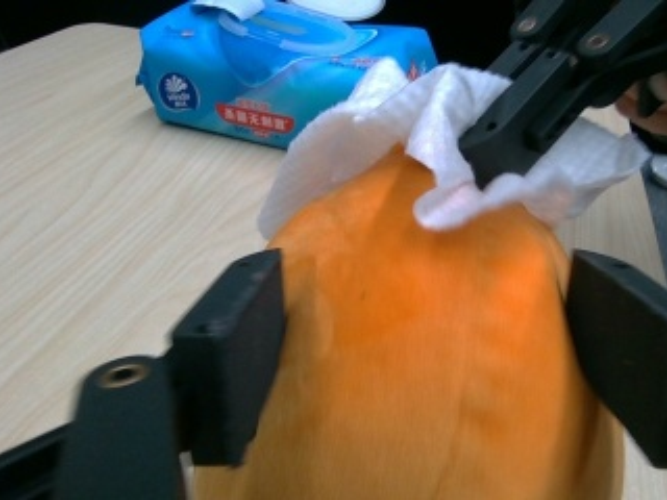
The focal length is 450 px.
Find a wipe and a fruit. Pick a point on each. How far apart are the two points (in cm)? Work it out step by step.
Wipe: at (403, 115), depth ≈ 11.8 cm
Fruit: at (424, 344), depth ≈ 9.6 cm
Difference in the image plane ≈ 5.5 cm
Depth difference = 11.8 - 9.6 = 2.2 cm
Total distance = √(difference in the image plane² + depth difference²) = √(5.5² + 2.2²) = 5.9 cm
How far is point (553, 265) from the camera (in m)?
0.10
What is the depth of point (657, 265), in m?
0.26
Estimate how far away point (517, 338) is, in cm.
8.3
